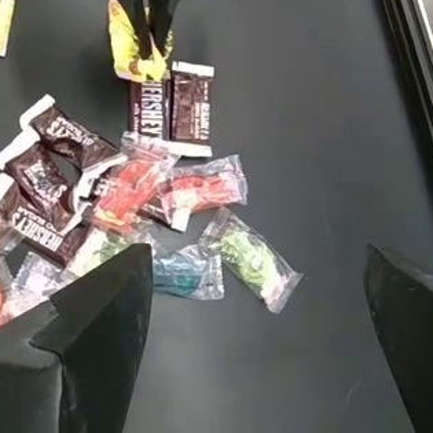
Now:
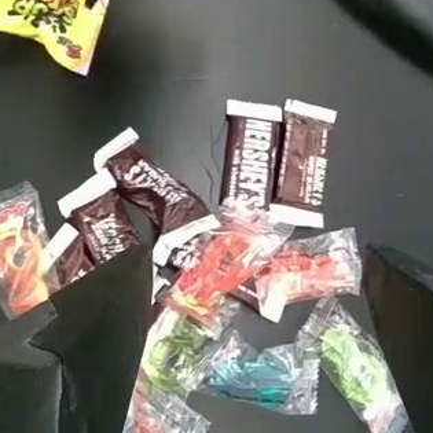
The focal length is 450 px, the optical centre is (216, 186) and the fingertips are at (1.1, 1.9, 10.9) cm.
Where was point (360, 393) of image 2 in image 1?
[257, 277]
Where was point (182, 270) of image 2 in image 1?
[101, 196]
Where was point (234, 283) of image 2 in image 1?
[143, 199]
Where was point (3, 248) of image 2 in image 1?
out of view
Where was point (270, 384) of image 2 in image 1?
[183, 273]
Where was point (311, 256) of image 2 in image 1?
[204, 177]
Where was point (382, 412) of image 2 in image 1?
[273, 287]
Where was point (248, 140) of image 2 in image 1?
[144, 95]
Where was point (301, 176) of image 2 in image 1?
[190, 119]
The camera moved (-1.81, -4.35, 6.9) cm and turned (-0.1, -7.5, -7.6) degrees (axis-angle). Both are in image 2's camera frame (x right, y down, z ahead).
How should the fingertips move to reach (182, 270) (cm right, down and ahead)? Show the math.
Match in image 1: (101, 196)
Lens distortion: small
Corrected for the turn = (101, 196) rotated by (0.1, 7.5, 7.6) degrees = (162, 184)
Parallax in y = 184 - 270 = -86 px
Pixels from centre = 184 - 186 = -2 px
Depth = (focal length · move down - pixels from centre · move ahead) / parallax = (450 · (-4.35) - (-2) · 6.9) / (-86) = (-1957.5 - (-13.8)) / (-86) = -1943.7 / (-86) = 22.6 cm
Right of the camera = (x - centre x) · depth / focal length = (182 - 216) · 22.6 / 450 = -1.7 cm
Down from the camera = (y - centre y) · depth / focal length = (270 - 186) · 22.6 / 450 = 4.2 cm
Offset = (right, down, depth) - fingertips = (-1.7, 4.2, 22.6) - (1.1, 1.9, 10.9) = (-2.8, 2.3, 11.7) cm
Between the fingers? no
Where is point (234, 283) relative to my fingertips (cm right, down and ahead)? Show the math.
Match in image 1: (143, 199)
Lens distortion: small
Corrected for the turn = (143, 199) rotated by (0.1, 7.5, 7.6) degrees = (201, 192)
Parallax in y = 192 - 283 = -91 px
Pixels from centre = 192 - 186 = 6 px
Depth = (focal length · move down - pixels from centre · move ahead) / parallax = (450 · (-4.35) - 6 · 6.9) / (-91) = (-1957.5 - 41.4) / (-91) = -1998.9 / (-91) = 22.0 cm
Right of the camera = (x - centre x) · depth / focal length = (234 - 216) · 22.0 / 450 = 0.9 cm
Down from the camera = (y - centre y) · depth / focal length = (283 - 186) · 22.0 / 450 = 4.7 cm
Offset = (right, down, depth) - fingertips = (0.9, 4.7, 22.0) - (1.1, 1.9, 10.9) = (-0.2, 2.8, 11.1) cm
Between the fingers? no
